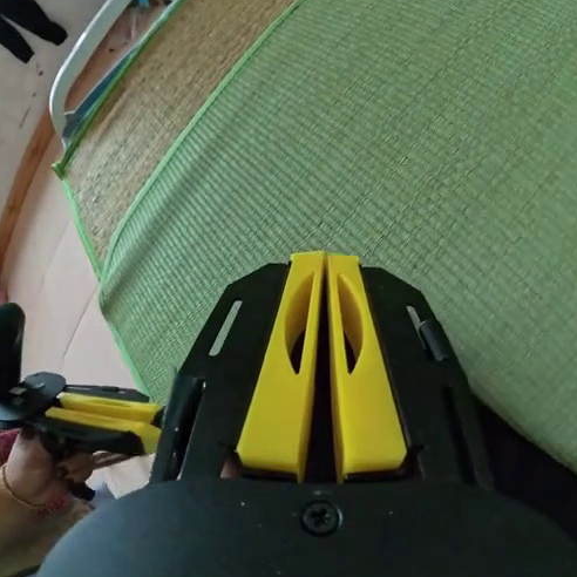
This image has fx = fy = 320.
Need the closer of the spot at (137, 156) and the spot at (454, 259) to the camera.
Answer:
The spot at (454, 259)
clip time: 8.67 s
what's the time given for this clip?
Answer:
8.67 s
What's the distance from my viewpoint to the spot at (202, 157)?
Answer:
0.369m
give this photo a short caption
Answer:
gripper's view over a woven floor covering
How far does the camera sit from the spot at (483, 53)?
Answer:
0.219m
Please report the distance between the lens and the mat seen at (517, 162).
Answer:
0.210m
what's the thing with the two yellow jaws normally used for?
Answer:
grasping and picking things up
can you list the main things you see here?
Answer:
two grippers, woven mats, a hand, a metal frame
